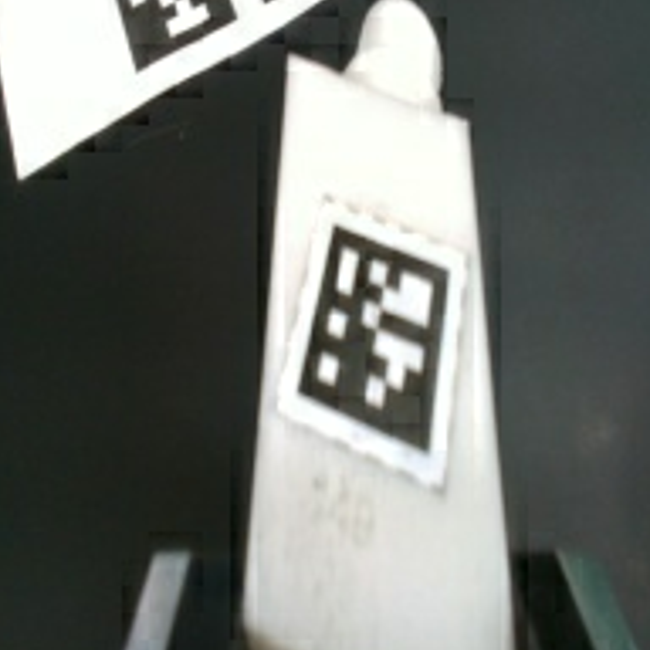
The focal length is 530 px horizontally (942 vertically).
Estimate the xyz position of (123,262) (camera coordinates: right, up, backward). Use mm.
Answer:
(-76, 13, -207)

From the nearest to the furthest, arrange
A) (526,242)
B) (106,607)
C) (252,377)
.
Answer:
(106,607) → (252,377) → (526,242)

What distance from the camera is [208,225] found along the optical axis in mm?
213

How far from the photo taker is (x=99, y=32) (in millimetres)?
244

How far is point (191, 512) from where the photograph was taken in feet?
0.580

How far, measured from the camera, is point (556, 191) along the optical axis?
0.222 m

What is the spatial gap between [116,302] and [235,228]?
0.151ft

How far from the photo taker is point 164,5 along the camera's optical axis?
25.0 centimetres

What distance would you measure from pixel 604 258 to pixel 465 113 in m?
0.067

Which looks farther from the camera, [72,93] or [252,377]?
[72,93]

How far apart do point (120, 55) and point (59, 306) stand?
0.245ft

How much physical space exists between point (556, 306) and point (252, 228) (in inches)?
4.74

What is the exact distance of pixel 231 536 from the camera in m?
0.174

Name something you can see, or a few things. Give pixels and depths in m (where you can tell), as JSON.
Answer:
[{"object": "marker board", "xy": [164, 32], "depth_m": 0.245}, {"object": "white stool leg", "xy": [384, 309]}]

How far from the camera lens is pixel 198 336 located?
7.75 inches

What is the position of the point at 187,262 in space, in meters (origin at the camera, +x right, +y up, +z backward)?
(-0.053, 0.014, -0.207)

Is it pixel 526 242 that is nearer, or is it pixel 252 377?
pixel 252 377

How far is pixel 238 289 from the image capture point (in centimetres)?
20.4
